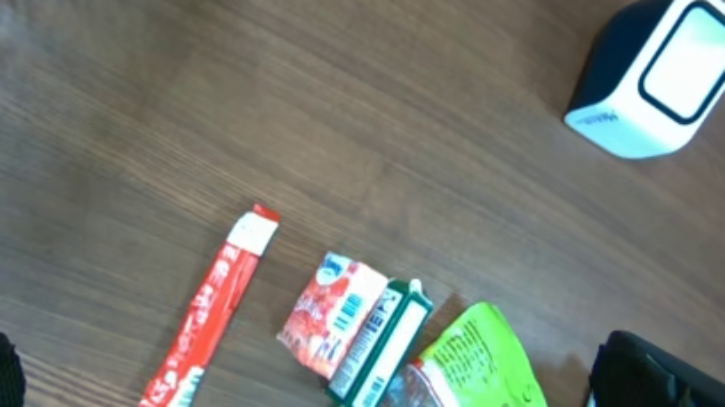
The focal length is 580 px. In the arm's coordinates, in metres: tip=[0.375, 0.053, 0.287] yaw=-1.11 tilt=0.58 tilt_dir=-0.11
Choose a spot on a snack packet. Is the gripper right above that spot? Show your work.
Snack packet: at (342, 292)
Going straight down, the gripper lands at: (154, 220)
Offset right in the image ≈ 0.113 m
Offset up in the image ≈ -0.045 m
Image right, in the arm's axes = (cos(yaw), sin(yaw)) = (cos(-1.11), sin(-1.11)) = (0.445, -0.896)
Image up, in the arm's axes = (-sin(yaw), cos(yaw)) = (0.896, 0.445)
Move = offset right × image right + offset up × image up = 0.113 × (0.445, -0.896) + (-0.045) × (0.896, 0.445) = (0.010, -0.121) m
Target = tip + move = (0.375, 0.053) + (0.010, -0.121) = (0.385, -0.068) m
Distance to move = √(0.010² + (-0.121)²) = 0.121 m
Lined up (within 0.02 m)? 0.121 ≥ 0.02, so no
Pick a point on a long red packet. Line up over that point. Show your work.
Long red packet: at (169, 395)
Going straight down, the gripper lands at: (154, 220)
Offset right in the image ≈ 0.011 m
Offset up in the image ≈ -0.114 m
Image right, in the arm's axes = (cos(yaw), sin(yaw)) = (cos(-1.11), sin(-1.11)) = (0.445, -0.896)
Image up, in the arm's axes = (-sin(yaw), cos(yaw)) = (0.896, 0.445)
Move = offset right × image right + offset up × image up = 0.011 × (0.445, -0.896) + (-0.114) × (0.896, 0.445) = (-0.097, -0.061) m
Target = tip + move = (0.375, 0.053) + (-0.097, -0.061) = (0.278, -0.008) m
Distance to move = √((-0.097)² + (-0.061)²) = 0.115 m
Lined up to begin with (within 0.02 m)? 0.115 ≥ 0.02, so no
